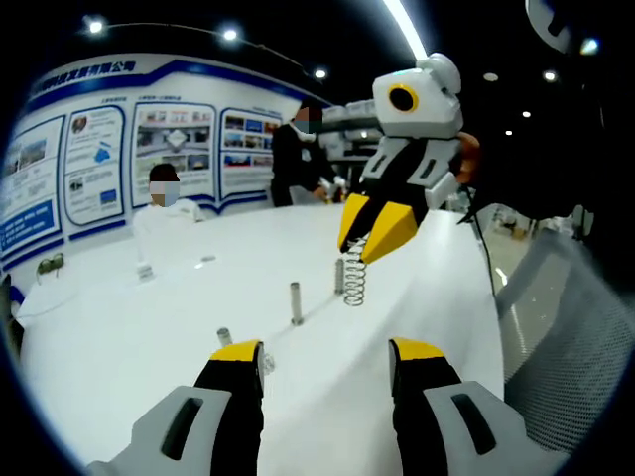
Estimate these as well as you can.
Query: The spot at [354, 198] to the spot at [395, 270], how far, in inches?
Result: 11.9in
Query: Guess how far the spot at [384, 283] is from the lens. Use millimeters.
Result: 370mm
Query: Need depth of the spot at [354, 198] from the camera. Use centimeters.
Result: 16.6cm
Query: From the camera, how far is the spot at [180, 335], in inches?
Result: 8.2in
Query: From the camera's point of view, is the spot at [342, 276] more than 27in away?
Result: no
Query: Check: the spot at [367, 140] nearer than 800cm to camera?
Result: yes
